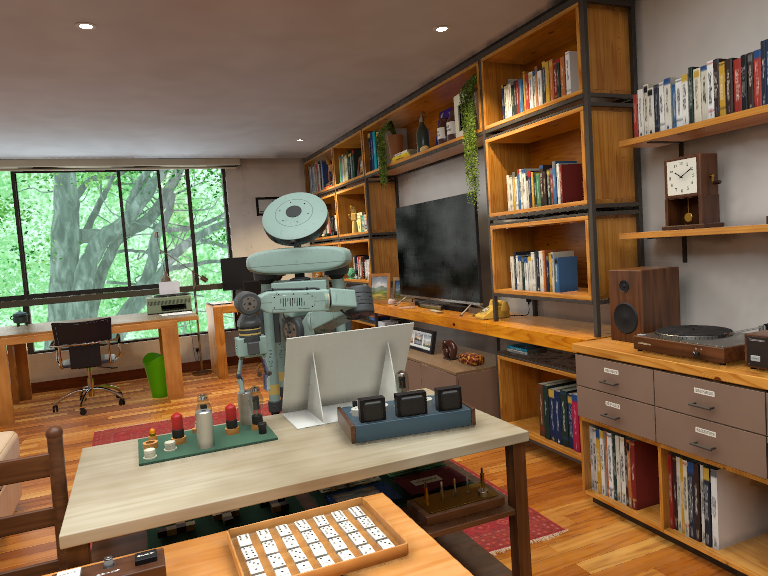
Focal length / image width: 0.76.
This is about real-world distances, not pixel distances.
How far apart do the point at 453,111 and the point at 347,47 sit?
3.223 feet

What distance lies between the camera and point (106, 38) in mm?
3088

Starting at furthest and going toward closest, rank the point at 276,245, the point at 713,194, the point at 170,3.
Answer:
1. the point at 276,245
2. the point at 170,3
3. the point at 713,194

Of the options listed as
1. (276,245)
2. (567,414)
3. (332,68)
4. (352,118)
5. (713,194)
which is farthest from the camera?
(276,245)

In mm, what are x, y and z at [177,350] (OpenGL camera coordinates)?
(-1983, -600, -5670)

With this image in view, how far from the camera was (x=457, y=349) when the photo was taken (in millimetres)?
4130

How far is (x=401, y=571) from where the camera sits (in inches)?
41.25

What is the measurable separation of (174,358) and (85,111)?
234.6 centimetres

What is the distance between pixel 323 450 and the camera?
5.030 ft

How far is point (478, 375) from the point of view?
149.96 inches

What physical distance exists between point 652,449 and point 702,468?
0.357 m

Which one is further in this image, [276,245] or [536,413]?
[276,245]

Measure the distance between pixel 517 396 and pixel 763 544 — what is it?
168.1cm

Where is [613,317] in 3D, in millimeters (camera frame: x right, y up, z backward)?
(1102, -142, -2834)

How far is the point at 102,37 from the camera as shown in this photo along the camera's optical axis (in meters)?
3.071

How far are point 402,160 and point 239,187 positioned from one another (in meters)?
3.034

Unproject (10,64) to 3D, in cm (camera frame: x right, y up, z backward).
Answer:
(-213.5, 127.8, -337.5)

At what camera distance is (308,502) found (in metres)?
1.719

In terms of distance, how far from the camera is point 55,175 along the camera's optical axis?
900.1 centimetres

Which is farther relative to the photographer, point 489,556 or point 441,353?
point 441,353

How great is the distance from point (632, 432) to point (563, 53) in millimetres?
2169

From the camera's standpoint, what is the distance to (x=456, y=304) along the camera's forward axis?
4.896 metres
